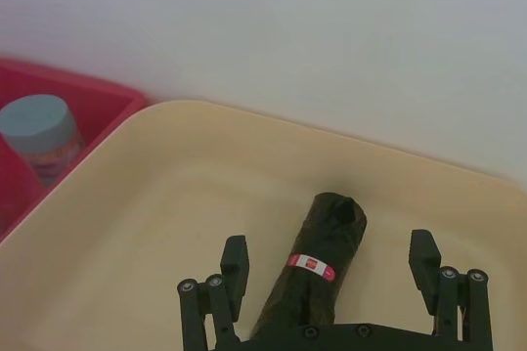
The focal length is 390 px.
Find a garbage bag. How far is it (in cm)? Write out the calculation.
Position in the image: (317, 266)
Edges: (287, 261), (340, 285)
Size in pixels = √((340 − 287)² + (285 − 261)²) = 58 px
Physical size ≈ 4.3 cm
Distance = focal length × physical size / size in pixels = 390 × 4.3 / 58 = 28.9 cm
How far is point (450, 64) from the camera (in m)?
0.245
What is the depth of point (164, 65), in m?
0.335
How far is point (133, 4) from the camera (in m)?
0.301
